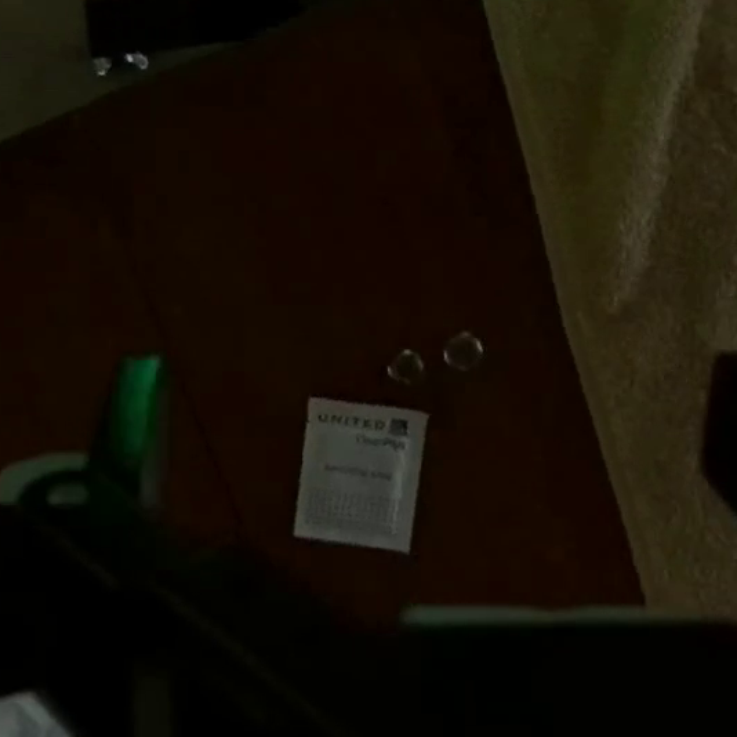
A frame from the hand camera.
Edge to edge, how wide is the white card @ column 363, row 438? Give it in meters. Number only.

0.06

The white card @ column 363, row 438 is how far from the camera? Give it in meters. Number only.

0.55

